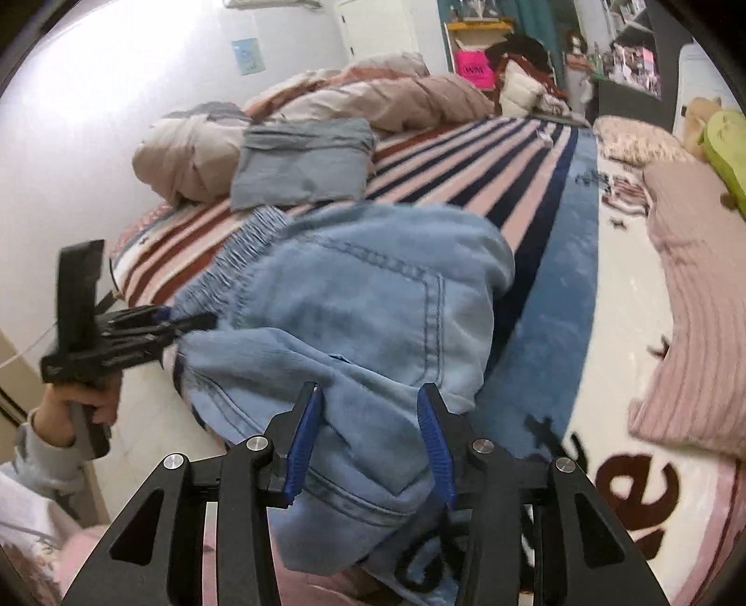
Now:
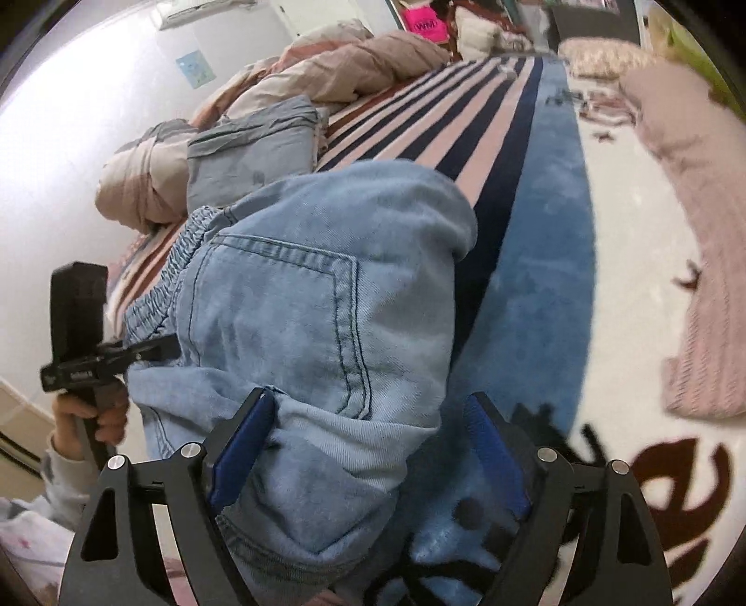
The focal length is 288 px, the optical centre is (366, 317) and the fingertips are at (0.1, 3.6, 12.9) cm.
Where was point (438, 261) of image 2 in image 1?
[488, 292]
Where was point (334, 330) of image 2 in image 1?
[423, 322]
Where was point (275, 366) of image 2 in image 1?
[362, 344]
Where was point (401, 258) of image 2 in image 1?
[472, 281]
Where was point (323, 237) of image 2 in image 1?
[415, 255]
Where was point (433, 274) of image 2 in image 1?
[488, 299]
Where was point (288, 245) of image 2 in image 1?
[385, 255]
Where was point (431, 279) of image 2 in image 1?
[487, 302]
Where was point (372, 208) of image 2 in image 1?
[454, 244]
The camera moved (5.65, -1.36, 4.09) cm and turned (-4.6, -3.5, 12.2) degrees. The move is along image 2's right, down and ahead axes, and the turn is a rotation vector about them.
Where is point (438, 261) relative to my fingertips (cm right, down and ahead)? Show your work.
Same point in image 1: (488, 292)
Lens distortion: too large to triangulate
Estimated depth ≈ 11.8 cm
Right of the camera = (x − centre x) × depth ÷ focal length = (438 − 366) × 11.8 ÷ 288 = 3.0 cm
Down from the camera = (y − centre y) × depth ÷ focal length = (261 − 317) × 11.8 ÷ 288 = -2.3 cm
From the fingertips = (right, down, depth) − fingertips = (3.0, -2.3, 11.8) − (0.1, 3.6, 12.9) = (2.9, -5.9, -1.1) cm
Between the fingers? no
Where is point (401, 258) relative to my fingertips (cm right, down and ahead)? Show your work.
Same point in image 1: (472, 281)
Lens distortion: too large to triangulate
Estimated depth ≈ 11.0 cm
Right of the camera = (x − centre x) × depth ÷ focal length = (401 − 366) × 11.0 ÷ 288 = 1.3 cm
Down from the camera = (y − centre y) × depth ÷ focal length = (258 − 317) × 11.0 ÷ 288 = -2.3 cm
From the fingertips = (right, down, depth) − fingertips = (1.3, -2.3, 11.0) − (0.1, 3.6, 12.9) = (1.2, -5.9, -1.9) cm
Between the fingers? no
